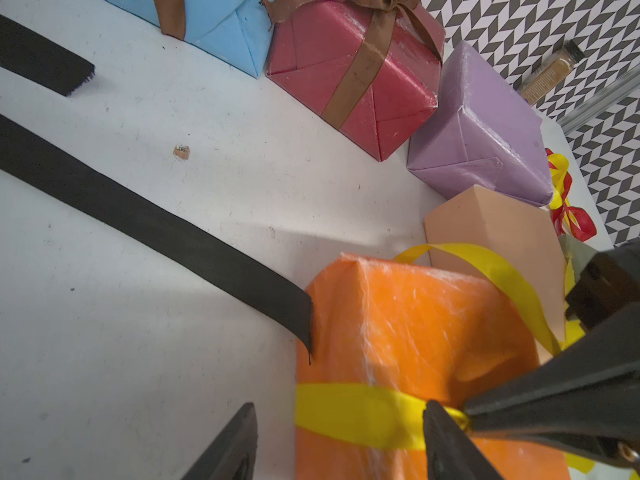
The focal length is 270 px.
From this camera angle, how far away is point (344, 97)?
23.8cm

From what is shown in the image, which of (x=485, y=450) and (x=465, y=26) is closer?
(x=485, y=450)

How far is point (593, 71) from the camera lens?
611mm

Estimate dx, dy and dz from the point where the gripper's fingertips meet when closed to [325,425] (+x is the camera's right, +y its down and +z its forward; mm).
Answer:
(2, 29, 32)

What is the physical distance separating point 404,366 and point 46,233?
0.609 ft

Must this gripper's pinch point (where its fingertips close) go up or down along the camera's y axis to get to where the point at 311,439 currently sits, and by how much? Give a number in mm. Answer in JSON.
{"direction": "down", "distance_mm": 42}

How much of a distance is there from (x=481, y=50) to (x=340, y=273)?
627 mm

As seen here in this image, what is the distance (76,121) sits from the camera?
0.163 meters

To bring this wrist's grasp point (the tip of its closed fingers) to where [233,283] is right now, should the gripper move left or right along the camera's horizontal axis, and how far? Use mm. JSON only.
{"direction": "left", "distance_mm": 55}

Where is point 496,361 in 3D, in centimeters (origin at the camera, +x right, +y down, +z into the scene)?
(9.1, 5.9, 13.7)

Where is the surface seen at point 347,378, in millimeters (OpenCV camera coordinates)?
(12, 58, 118)

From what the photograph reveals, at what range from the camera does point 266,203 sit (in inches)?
8.01

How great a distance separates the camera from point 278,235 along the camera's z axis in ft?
0.649

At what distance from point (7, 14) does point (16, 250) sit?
0.471 ft

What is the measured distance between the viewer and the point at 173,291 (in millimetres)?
153

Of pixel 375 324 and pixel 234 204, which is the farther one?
pixel 234 204

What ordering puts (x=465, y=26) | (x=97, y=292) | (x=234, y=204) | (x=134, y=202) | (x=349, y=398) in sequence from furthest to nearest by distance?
(x=465, y=26) > (x=234, y=204) > (x=134, y=202) > (x=97, y=292) > (x=349, y=398)

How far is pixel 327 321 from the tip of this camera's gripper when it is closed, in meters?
0.054

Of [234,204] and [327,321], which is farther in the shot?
[234,204]

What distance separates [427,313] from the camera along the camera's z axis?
13.1 centimetres

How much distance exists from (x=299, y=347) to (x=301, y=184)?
12.2 cm

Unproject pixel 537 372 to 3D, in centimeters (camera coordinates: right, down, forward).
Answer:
(8.7, 5.0, 10.6)

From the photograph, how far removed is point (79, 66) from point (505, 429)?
28.9 cm

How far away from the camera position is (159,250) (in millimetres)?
155

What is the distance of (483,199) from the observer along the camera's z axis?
0.237 metres

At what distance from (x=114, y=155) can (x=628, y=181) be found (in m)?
0.927

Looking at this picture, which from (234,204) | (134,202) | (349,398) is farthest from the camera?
(234,204)
